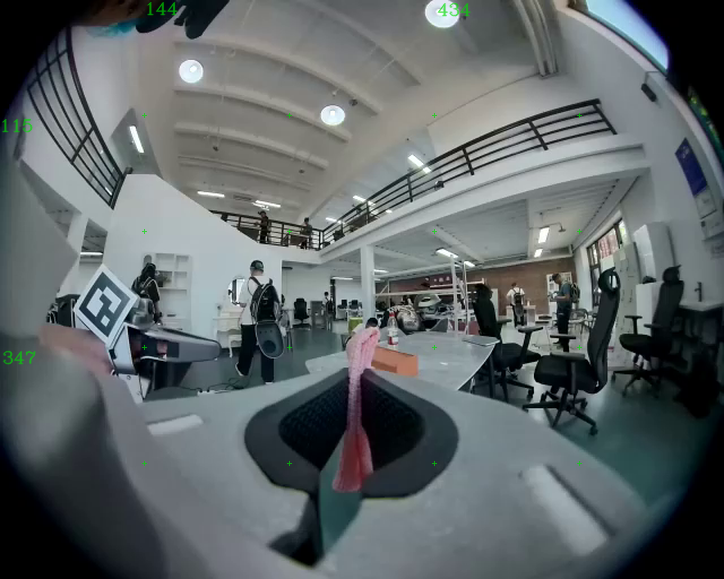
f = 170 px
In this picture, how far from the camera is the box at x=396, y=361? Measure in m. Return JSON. {"estimate_m": 0.64}
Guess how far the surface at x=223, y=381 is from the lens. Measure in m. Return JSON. {"estimate_m": 1.71}
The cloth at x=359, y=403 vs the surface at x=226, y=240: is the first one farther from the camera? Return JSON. {"estimate": false}
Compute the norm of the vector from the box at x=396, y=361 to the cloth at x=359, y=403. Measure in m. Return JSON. {"estimate_m": 0.61}
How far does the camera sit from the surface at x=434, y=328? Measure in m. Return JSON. {"estimate_m": 1.54}
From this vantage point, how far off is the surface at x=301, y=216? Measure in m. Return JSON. {"estimate_m": 6.49}
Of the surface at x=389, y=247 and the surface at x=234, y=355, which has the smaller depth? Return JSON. {"estimate": "surface at x=234, y=355"}
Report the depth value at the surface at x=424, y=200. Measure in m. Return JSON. {"estimate_m": 2.80}
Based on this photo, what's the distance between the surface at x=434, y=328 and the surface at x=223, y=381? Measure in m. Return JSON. {"estimate_m": 2.63}
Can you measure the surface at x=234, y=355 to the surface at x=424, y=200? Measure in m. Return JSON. {"estimate_m": 4.48}
